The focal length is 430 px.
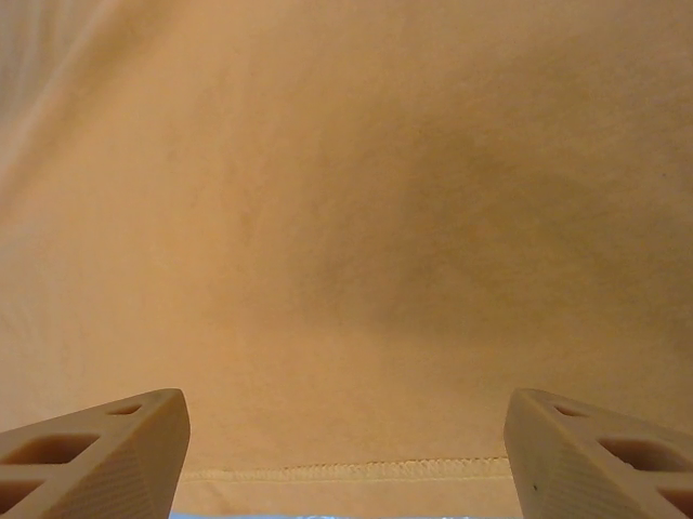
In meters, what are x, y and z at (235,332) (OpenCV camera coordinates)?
(-0.047, 0.033, 0.183)

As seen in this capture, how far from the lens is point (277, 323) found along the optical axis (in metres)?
0.173

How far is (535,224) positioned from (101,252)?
20.5 cm

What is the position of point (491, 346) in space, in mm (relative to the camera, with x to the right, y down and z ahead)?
(48, 29, 138)

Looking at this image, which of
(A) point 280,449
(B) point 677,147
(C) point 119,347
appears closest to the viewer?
(B) point 677,147

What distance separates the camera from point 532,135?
0.131 meters

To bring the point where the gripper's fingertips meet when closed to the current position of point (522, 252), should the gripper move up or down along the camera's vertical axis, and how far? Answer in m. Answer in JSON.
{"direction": "up", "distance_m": 0.035}

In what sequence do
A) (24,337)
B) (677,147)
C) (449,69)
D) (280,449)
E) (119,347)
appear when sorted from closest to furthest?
1. (677,147)
2. (449,69)
3. (280,449)
4. (119,347)
5. (24,337)

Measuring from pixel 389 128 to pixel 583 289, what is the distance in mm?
82

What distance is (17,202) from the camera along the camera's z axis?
0.251m

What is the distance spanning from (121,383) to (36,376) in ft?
0.246

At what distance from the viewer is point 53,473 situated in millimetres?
61

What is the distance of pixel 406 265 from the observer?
0.490 ft

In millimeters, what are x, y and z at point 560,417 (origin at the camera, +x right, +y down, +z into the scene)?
(39, 29, 77)

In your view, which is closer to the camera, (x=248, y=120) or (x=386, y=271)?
(x=386, y=271)

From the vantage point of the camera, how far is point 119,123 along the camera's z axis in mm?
211

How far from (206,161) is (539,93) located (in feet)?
0.439

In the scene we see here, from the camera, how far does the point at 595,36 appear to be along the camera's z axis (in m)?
0.123

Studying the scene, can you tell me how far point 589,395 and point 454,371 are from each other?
0.131 feet

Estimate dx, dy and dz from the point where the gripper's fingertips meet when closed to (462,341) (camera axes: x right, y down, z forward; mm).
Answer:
(39, -6, 48)

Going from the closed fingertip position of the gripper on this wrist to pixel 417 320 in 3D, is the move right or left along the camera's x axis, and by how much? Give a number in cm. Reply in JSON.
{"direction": "right", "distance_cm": 2.5}

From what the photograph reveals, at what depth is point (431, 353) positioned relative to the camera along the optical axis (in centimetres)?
14.6

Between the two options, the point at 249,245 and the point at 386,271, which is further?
the point at 249,245

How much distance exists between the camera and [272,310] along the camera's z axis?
174 mm

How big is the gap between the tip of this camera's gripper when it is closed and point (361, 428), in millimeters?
72

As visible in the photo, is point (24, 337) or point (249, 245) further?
point (24, 337)

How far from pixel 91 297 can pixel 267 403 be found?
119mm
